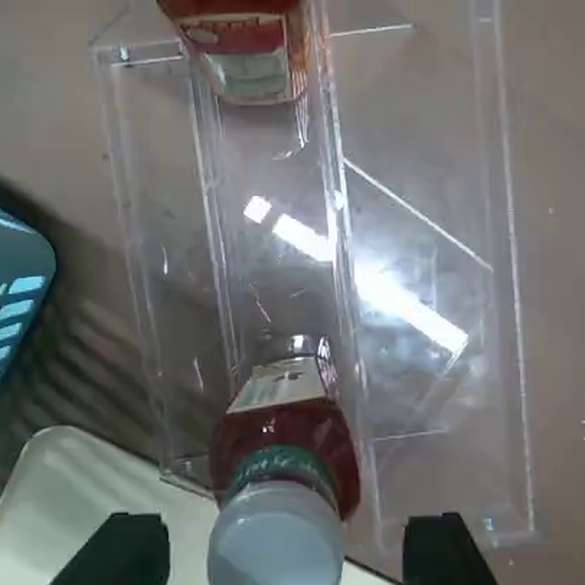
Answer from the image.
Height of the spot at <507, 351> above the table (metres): 0.000
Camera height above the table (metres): 0.428
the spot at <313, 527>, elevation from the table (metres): 0.276
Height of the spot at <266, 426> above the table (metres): 0.208
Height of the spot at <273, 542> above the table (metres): 0.277
